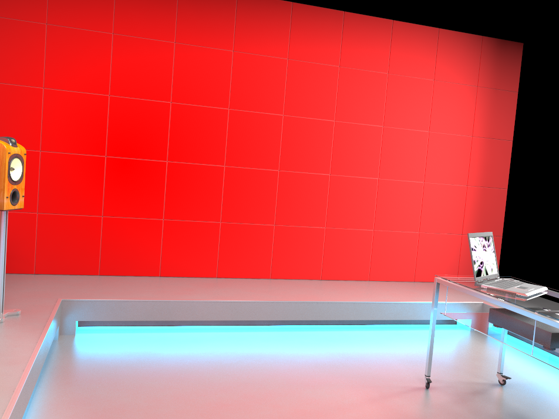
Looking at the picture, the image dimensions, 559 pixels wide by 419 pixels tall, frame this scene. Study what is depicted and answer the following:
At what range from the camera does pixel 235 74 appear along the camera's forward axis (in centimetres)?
454

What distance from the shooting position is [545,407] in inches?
119

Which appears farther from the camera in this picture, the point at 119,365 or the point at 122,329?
the point at 122,329

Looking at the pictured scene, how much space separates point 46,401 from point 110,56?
276 cm

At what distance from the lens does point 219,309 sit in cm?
386

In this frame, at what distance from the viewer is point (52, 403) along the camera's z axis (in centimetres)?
256

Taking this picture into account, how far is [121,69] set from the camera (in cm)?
426

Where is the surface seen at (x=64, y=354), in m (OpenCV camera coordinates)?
(-1.33, 0.90, 3.21)

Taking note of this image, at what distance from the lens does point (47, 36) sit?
4.08 metres

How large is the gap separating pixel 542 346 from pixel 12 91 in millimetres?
4015

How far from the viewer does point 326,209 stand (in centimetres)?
489

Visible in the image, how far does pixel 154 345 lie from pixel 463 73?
3891mm

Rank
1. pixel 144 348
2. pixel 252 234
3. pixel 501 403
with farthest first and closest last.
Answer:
pixel 252 234 → pixel 144 348 → pixel 501 403

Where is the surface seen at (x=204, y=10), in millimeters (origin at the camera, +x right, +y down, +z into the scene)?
(-636, -1693, 4414)

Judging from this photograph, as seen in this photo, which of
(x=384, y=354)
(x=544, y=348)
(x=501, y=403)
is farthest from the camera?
(x=384, y=354)

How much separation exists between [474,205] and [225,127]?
269 cm

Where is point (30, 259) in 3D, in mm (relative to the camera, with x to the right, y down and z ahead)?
(-2012, 401, 4188)

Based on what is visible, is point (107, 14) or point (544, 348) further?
point (107, 14)

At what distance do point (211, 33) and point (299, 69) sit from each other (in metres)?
0.84

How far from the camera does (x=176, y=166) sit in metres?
4.46

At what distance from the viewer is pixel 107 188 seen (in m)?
4.31

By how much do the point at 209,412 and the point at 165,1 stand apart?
3295 millimetres

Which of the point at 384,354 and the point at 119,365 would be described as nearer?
the point at 119,365
